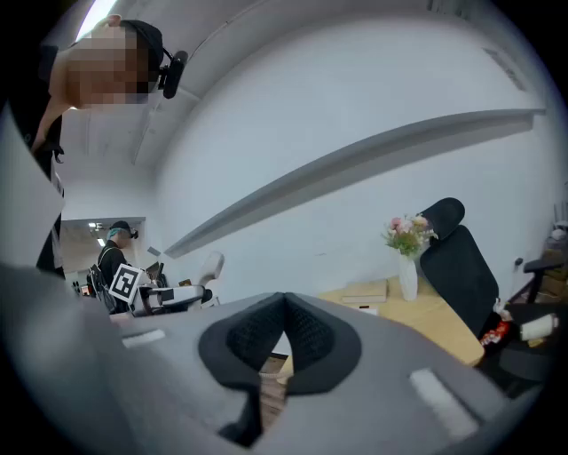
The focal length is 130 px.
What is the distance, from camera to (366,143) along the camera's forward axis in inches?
23.14

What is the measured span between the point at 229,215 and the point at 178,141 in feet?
5.089

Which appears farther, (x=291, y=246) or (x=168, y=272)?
(x=168, y=272)

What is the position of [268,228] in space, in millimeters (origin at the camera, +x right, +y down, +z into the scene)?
(-117, 18, 1015)

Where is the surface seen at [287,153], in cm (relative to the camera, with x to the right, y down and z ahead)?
(2.0, -43.5, 73.6)

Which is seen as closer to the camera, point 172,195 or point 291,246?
point 291,246

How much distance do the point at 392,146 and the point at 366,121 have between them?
9.82 inches

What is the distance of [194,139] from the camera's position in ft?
4.013

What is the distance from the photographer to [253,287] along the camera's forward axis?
1.123 meters

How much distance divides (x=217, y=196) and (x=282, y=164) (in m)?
0.613

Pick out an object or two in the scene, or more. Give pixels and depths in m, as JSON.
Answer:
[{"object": "handset", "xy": [210, 266], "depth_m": 0.244}]

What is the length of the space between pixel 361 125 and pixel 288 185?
22.64 inches

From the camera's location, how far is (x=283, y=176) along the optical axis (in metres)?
0.761

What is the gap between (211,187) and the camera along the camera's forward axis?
1.064 m

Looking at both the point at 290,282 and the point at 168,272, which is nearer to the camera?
the point at 290,282

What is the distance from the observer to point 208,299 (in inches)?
9.72

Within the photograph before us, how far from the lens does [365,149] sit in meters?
0.656

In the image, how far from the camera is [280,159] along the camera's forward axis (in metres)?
0.756
